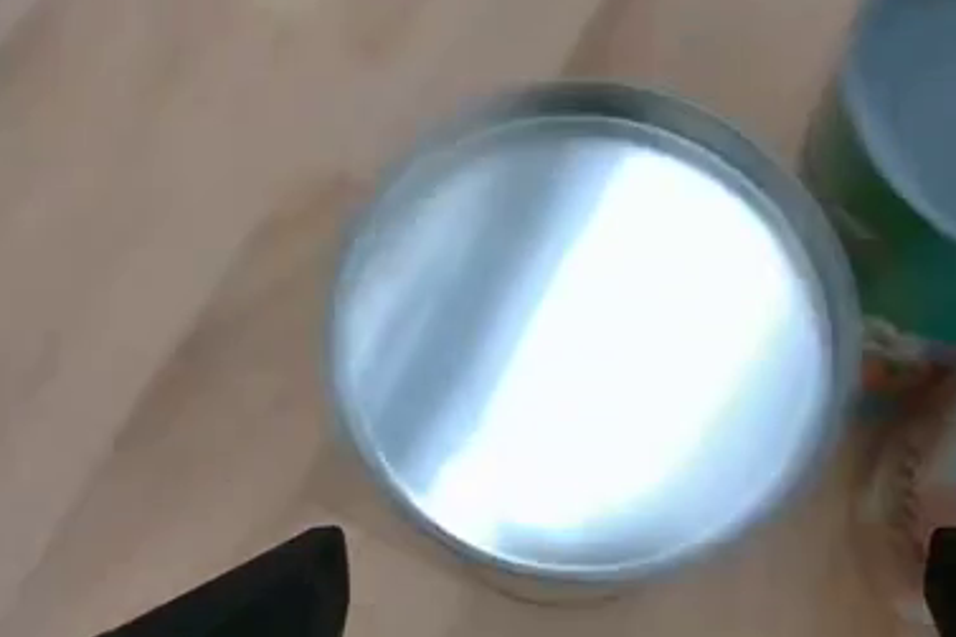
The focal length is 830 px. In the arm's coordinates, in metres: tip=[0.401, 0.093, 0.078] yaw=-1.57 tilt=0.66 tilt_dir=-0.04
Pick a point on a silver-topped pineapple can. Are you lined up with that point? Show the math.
Silver-topped pineapple can: pixel (584, 359)
Spot straight below the gripper: (651, 556)
Error right in the picture ≈ -0.009 m
Error up in the picture ≈ 0.023 m
Picture right, in the arm's axes = (cos(yaw), sin(yaw)) = (cos(-1.57), sin(-1.57)) = (0.001, -1.000)
Picture up, in the arm's axes = (-sin(yaw), cos(yaw)) = (1.000, 0.001)
Move = error right · picture right + error up · picture up = -0.009 · (0.001, -1.000) + 0.023 · (1.000, 0.001) = (0.023, 0.009) m
Target = tip + move = (0.401, 0.093) + (0.023, 0.009) = (0.424, 0.102) m
Length of the move = √(0.023² + 0.009²) = 0.025 m
Lined up (within 0.02 m)? 0.025 ≥ 0.02, so no
